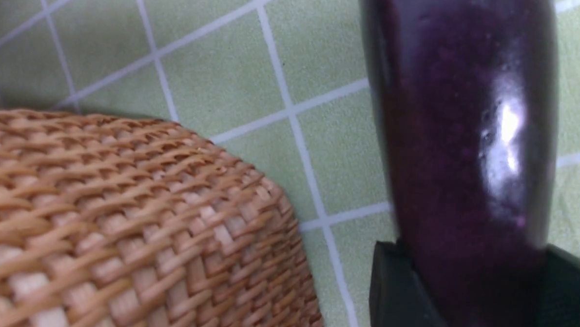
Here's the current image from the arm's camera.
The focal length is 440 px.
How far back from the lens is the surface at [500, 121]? 8.7cm
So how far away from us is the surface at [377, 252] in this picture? 10.9cm
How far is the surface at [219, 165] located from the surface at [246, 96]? 2.6cm
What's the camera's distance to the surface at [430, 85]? 8.8cm
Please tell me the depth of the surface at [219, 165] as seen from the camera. 14.5cm
